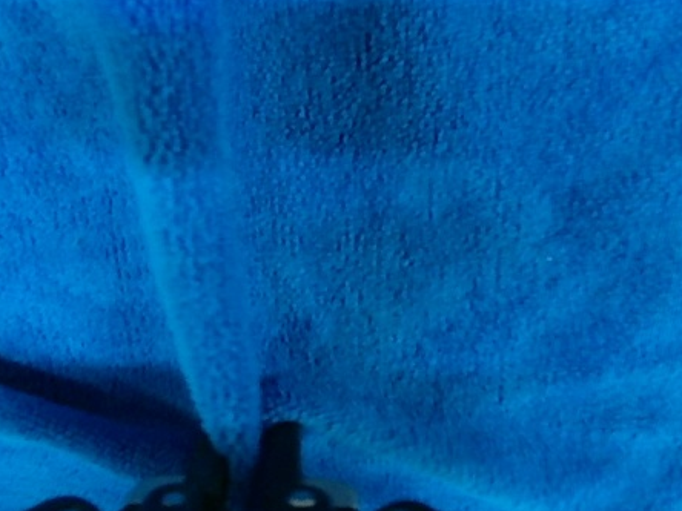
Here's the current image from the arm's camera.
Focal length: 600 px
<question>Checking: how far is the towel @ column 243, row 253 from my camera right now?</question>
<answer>14.3 centimeters</answer>
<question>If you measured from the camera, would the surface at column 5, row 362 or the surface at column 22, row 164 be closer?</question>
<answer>the surface at column 22, row 164</answer>
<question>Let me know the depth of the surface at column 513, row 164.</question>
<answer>14.4 centimeters</answer>
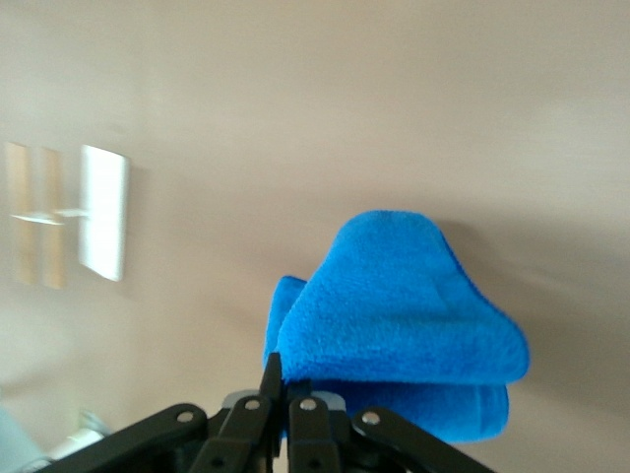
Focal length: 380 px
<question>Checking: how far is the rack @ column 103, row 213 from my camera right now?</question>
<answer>72.7 centimeters</answer>
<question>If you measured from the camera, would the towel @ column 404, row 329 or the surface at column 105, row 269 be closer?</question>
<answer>the towel @ column 404, row 329</answer>
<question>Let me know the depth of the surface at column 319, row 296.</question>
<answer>17.8 centimeters</answer>
